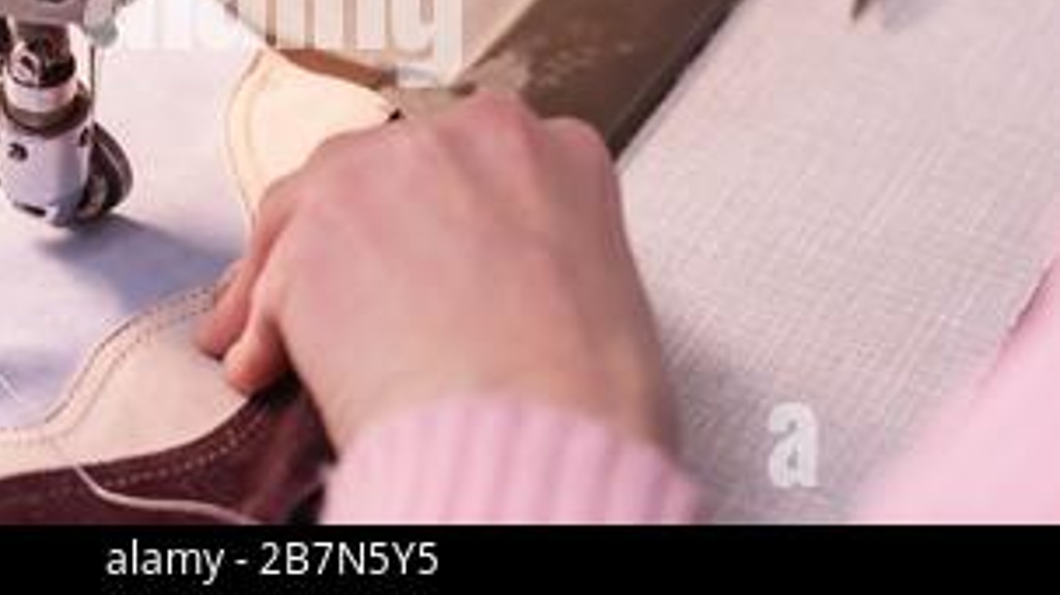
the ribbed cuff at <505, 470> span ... 0.071 metres
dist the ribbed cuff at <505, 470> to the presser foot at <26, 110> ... 0.146 metres
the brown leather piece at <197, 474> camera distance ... 0.800 metres
